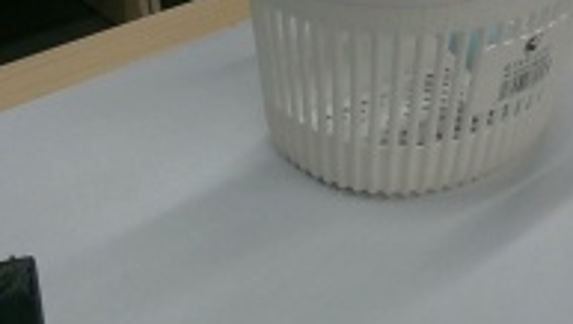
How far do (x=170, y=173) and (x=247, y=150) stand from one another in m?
0.041

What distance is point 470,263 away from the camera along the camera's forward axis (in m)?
0.261

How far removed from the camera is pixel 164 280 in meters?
0.262

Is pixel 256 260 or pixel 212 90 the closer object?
pixel 256 260

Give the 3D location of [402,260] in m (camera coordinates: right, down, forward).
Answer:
(0.049, 0.041, 0.265)

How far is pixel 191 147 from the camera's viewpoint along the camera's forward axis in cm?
33.6

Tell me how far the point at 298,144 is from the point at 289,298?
78 millimetres

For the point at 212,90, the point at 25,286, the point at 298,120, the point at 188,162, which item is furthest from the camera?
the point at 212,90

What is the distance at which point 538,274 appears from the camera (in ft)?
0.835

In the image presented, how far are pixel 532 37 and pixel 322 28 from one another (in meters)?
0.083

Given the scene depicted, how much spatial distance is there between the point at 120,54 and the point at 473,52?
0.943ft

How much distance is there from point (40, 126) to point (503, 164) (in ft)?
0.801

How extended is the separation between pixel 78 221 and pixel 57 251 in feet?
0.064

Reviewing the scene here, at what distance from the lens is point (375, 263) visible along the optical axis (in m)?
0.264

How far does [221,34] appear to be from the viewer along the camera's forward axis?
43.8 cm

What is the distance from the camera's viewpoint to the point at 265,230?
0.284 metres

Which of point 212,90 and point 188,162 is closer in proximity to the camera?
point 188,162

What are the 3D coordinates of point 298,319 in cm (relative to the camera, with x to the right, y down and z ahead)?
(0.5, 6.1, 24.3)

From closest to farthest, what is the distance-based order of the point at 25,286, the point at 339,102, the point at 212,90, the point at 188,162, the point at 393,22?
the point at 25,286 → the point at 393,22 → the point at 339,102 → the point at 188,162 → the point at 212,90

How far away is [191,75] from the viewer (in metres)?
0.395

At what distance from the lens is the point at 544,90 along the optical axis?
0.285 m

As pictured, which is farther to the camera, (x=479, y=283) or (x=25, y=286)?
(x=479, y=283)

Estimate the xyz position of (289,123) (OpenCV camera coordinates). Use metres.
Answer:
(0.002, -0.017, 0.296)
